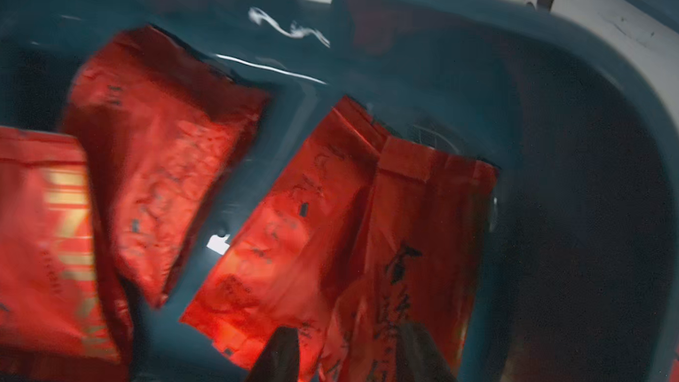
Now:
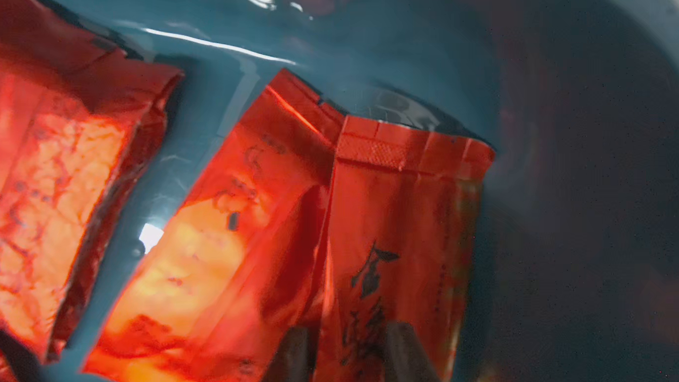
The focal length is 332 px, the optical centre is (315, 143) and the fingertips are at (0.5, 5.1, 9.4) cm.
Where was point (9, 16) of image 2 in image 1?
[159, 52]
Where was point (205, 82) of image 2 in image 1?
[282, 102]
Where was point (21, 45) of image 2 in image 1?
[168, 73]
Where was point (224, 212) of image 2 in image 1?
[297, 202]
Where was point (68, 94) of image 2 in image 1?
[197, 107]
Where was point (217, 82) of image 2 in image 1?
[283, 101]
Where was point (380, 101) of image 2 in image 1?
[418, 122]
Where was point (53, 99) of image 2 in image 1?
[187, 110]
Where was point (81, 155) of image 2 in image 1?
[202, 150]
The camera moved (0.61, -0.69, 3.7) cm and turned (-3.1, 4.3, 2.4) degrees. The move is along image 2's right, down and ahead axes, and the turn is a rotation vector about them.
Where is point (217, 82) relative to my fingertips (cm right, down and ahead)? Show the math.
Same point in image 1: (283, 101)
Lens distortion: small
Corrected for the turn = (283, 101) rotated by (3.1, -4.3, -2.4) degrees = (255, 84)
Shift in x = 255 − 217 = 38 px
Pixels from centre = 255 − 315 = -60 px
Depth = (focal length × move right − pixels from centre × move ahead) / shift = (332 × 0.61 − (-60) × 3.7) / 38 = (202.52 − (-222)) / 38 = 424.52 / 38 = 11.2 cm
Right of the camera ≈ -3.3 cm
Down from the camera ≈ -1.9 cm
From the fingertips = (right, down, depth) − fingertips = (-3.3, -1.9, 11.2) − (0.5, 5.1, 9.4) = (-3.8, -7.0, 1.8) cm
Between the fingers? no
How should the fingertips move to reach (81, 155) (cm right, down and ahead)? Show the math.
Same point in image 1: (202, 150)
Lens distortion: small
Corrected for the turn = (202, 150) rotated by (3.1, -4.3, -2.4) degrees = (173, 137)
Shift in x = 173 − 81 = 92 px
Pixels from centre = 173 − 315 = -142 px
Depth = (focal length × move right − pixels from centre × move ahead) / shift = (332 × 0.61 − (-142) × 3.7) / 92 = (202.52 − (-525.4)) / 92 = 727.92 / 92 = 7.9 cm
Right of the camera = (x − centre x) × depth / focal length = (81 − 315) × 7.9 / 332 = -5.6 cm
Down from the camera = (y − centre y) × depth / focal length = (155 − 143) × 7.9 / 332 = 0.3 cm
From the fingertips = (right, down, depth) − fingertips = (-5.6, 0.3, 7.9) − (0.5, 5.1, 9.4) = (-6.1, -4.8, -1.5) cm
Between the fingers? no
